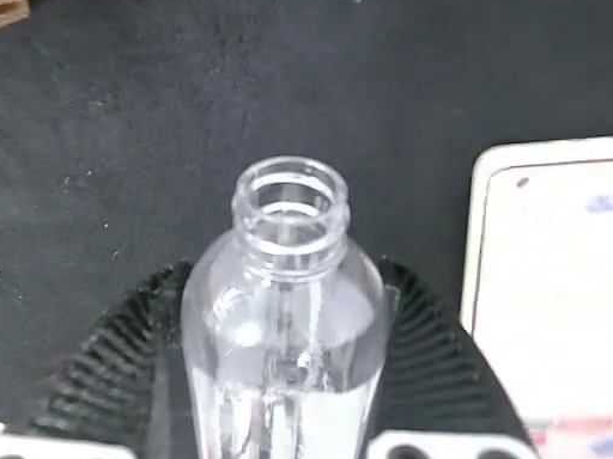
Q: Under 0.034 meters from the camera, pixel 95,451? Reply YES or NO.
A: NO
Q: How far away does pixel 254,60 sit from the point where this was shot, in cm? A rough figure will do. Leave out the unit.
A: 17
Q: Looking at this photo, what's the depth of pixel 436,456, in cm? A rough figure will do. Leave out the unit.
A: 8
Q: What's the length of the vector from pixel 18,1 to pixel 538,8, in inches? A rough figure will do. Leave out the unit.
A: 6
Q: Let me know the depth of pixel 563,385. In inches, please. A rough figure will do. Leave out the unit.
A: 9
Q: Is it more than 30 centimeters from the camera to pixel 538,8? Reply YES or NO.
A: NO
